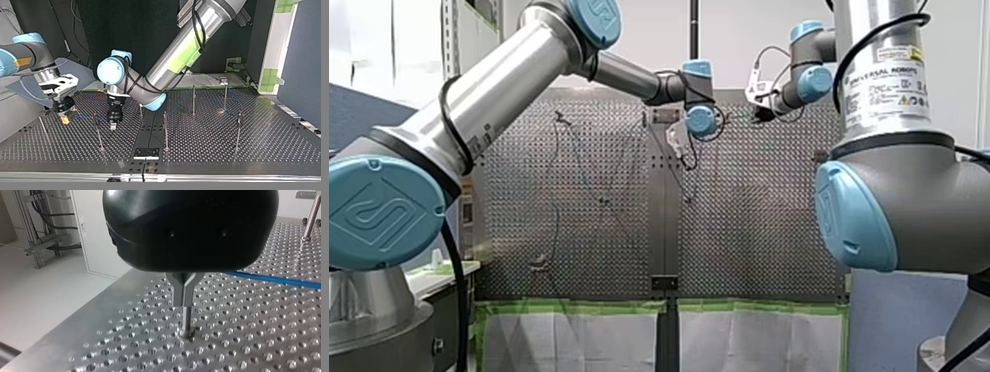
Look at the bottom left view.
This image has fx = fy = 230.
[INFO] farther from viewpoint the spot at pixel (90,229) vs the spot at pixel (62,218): spot at pixel (62,218)
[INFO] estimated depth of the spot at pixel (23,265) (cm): 198
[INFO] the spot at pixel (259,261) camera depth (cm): 40
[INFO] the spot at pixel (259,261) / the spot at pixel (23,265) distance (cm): 205
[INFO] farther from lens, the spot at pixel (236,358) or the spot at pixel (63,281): spot at pixel (63,281)
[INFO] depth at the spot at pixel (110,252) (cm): 162
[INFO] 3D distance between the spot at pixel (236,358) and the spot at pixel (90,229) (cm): 154
